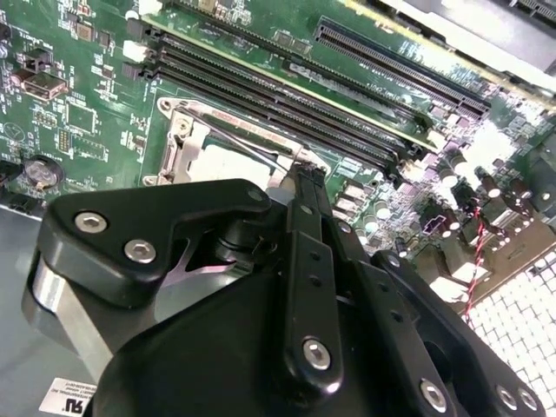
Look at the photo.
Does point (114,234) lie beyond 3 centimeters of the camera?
yes
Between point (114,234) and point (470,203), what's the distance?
about 18.2 centimeters
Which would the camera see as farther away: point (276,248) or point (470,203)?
point (470,203)
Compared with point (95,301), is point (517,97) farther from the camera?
yes
